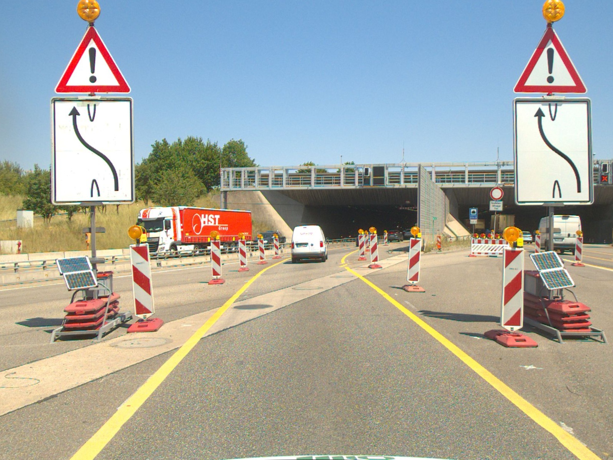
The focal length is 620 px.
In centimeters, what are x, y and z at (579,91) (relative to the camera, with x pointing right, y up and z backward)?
(432, 210, -974)

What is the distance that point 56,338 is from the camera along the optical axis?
9.21 m

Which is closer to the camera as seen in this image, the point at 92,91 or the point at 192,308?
the point at 92,91

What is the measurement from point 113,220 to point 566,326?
59121mm

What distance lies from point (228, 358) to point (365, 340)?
213 centimetres

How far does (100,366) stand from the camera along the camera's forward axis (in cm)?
671

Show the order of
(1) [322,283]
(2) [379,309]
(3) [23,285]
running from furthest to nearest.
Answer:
(3) [23,285] > (1) [322,283] > (2) [379,309]

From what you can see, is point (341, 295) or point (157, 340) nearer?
point (157, 340)

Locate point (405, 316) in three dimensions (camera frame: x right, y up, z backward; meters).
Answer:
(1.72, -1.42, -10.66)

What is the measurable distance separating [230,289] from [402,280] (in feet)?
16.4

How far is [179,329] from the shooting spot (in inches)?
365

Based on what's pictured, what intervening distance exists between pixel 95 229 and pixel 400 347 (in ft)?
182

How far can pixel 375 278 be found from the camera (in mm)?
18619

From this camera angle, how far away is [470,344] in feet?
27.3

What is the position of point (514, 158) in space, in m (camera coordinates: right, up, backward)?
(3.27, 1.08, -9.69)

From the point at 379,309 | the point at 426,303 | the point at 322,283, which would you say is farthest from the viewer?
the point at 322,283

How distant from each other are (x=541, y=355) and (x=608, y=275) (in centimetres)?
1488

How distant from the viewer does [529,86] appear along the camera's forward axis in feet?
32.0

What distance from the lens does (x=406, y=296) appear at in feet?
44.9

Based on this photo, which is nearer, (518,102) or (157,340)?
(157,340)

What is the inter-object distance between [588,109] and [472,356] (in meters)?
4.71

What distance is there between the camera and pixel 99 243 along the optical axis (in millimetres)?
56061

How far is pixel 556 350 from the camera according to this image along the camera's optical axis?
25.9ft
